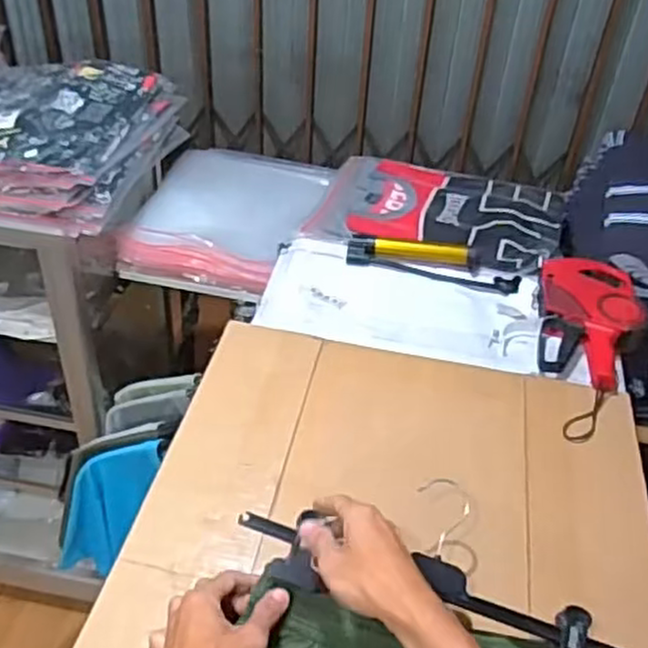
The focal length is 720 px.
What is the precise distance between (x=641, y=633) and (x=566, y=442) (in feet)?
0.716

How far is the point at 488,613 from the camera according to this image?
62.1 cm

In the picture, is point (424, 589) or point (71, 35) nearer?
point (424, 589)

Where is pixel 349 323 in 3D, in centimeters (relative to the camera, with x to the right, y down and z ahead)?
(3.4, -0.1, 96.0)

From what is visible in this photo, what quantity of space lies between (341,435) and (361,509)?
210 millimetres

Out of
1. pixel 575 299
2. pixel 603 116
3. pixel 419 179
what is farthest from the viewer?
pixel 603 116

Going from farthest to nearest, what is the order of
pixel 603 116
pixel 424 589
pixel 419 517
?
pixel 603 116 → pixel 419 517 → pixel 424 589

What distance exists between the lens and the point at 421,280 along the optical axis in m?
1.037

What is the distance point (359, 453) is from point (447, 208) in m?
0.538

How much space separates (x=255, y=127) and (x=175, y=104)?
99.0 centimetres

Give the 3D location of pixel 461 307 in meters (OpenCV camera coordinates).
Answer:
(0.189, -0.022, 1.000)

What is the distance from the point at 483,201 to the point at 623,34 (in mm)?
963

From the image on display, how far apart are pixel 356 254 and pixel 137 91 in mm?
461

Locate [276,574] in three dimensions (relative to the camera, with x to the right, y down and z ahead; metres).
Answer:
(-0.041, 0.217, 0.623)

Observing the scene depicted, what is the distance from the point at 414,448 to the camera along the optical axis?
0.783 metres

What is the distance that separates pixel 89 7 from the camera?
2101 millimetres

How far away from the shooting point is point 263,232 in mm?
1249

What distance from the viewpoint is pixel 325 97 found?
6.929 ft

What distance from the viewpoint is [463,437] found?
2.619ft

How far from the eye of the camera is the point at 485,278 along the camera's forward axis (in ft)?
3.412

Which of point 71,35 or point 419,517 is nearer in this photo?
point 419,517

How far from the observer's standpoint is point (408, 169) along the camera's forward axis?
4.199 ft

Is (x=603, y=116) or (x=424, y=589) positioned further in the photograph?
(x=603, y=116)
